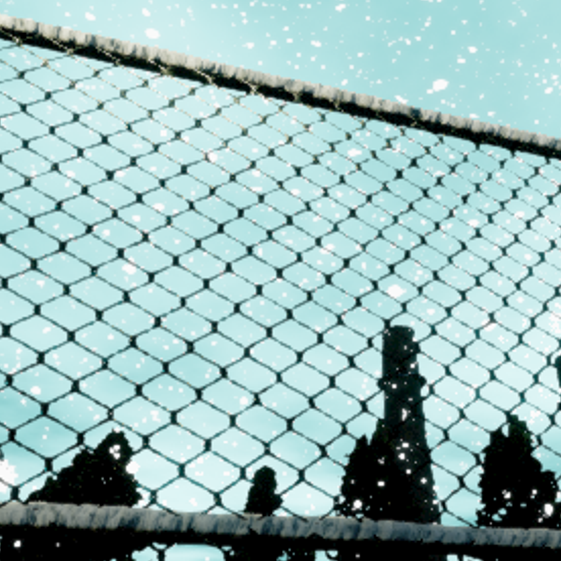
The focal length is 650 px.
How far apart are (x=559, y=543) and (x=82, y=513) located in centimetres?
128

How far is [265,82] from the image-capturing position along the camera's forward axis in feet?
8.01

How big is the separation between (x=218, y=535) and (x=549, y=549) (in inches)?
36.5

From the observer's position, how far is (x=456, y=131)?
257 centimetres

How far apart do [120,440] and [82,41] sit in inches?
1543

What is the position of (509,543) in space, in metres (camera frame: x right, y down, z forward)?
(0.63, 0.73, 1.69)

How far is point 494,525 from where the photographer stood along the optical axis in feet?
93.4

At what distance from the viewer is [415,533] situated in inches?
64.9

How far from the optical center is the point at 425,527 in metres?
1.66

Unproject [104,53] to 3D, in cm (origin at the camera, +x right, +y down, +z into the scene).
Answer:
(-59, -75, 234)

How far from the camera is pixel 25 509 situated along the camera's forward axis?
1481 millimetres

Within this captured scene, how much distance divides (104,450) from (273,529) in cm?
3986

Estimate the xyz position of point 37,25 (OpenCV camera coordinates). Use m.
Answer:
(-0.80, -0.83, 2.31)

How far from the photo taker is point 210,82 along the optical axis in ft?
7.76

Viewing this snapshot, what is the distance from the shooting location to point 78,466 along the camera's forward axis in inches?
1711

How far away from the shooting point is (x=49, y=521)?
58.6 inches

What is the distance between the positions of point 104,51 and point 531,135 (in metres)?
1.64
